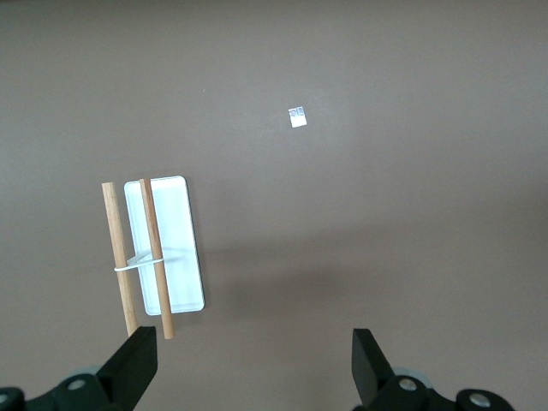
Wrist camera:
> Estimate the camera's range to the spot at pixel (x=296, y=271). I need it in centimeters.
The spot at pixel (x=296, y=271) sits about 57.9 centimeters away.
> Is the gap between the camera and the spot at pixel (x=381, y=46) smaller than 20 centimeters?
No.
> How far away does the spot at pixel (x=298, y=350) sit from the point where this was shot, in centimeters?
It's 59.7 centimeters away.
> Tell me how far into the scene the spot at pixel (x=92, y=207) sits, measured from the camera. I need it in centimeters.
Roughly 57.2 centimeters.
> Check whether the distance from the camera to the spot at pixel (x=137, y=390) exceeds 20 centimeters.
No.
